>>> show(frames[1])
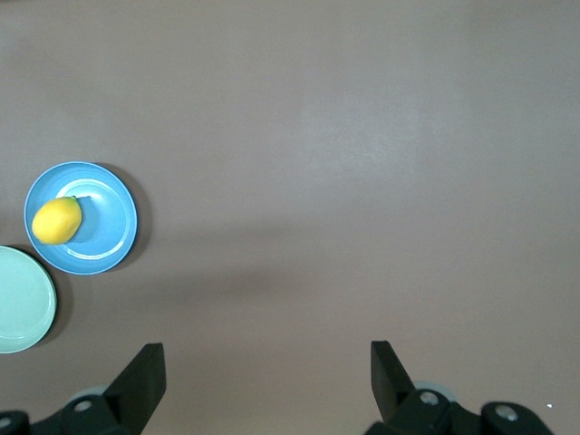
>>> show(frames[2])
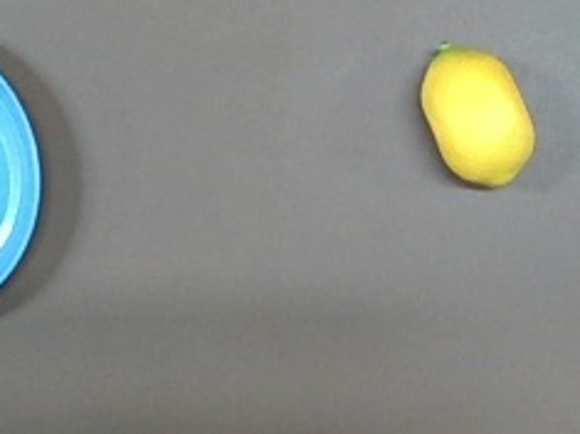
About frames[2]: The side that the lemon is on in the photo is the right.
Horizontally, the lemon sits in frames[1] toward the left.
